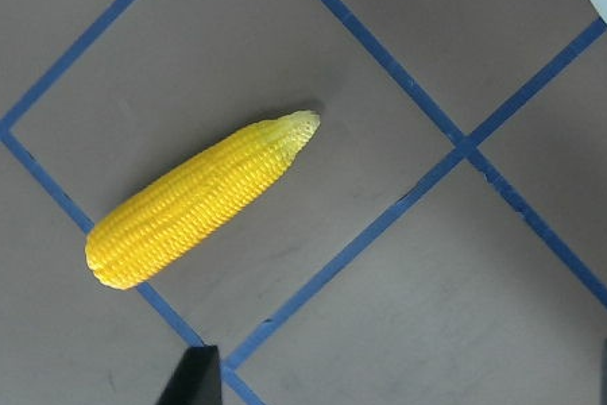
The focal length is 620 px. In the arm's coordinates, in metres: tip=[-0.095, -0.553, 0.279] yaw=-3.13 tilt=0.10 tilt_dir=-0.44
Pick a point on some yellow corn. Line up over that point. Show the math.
Yellow corn: pixel (169, 218)
Where the gripper would land: (410, 189)
Error right in the picture ≈ -0.159 m
Error up in the picture ≈ -0.012 m
Picture right, in the arm's axes = (cos(yaw), sin(yaw)) = (cos(-3.13), sin(-3.13)) = (-1.000, -0.012)
Picture up, in the arm's axes = (-sin(yaw), cos(yaw)) = (0.012, -1.000)
Move = error right × picture right + error up × picture up = -0.159 × (-1.000, -0.012) + (-0.012) × (0.012, -1.000) = (0.159, 0.014) m
Goal = tip + move = (-0.095, -0.553) + (0.159, 0.014) = (0.064, -0.539) m
Length of the move = √(0.159² + 0.014²) = 0.160 m
Lined up before the move (within 0.02 m)? 0.160 ≥ 0.02, so no
